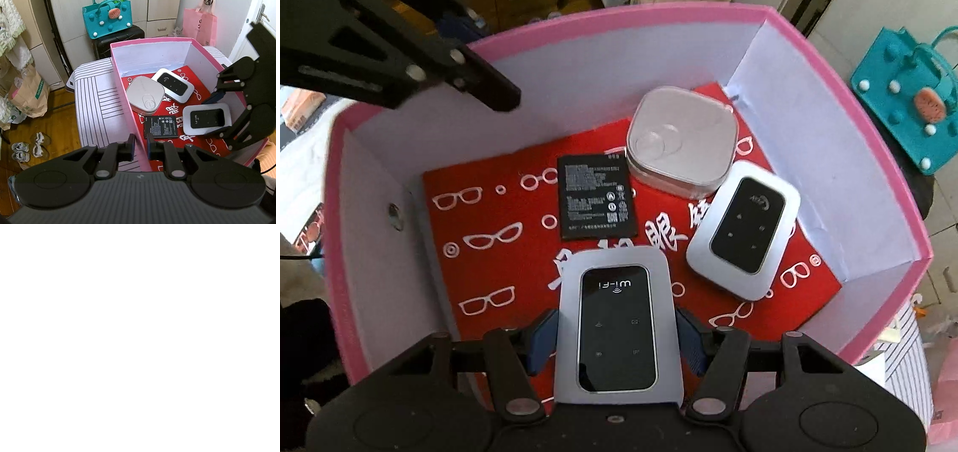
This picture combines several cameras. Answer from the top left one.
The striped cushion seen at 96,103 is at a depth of 28.5 cm.
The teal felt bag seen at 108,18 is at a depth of 63.7 cm.
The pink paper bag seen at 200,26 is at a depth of 78.5 cm.
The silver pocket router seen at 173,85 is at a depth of 28.8 cm.
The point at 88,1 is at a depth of 59.4 cm.
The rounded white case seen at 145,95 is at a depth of 25.6 cm.
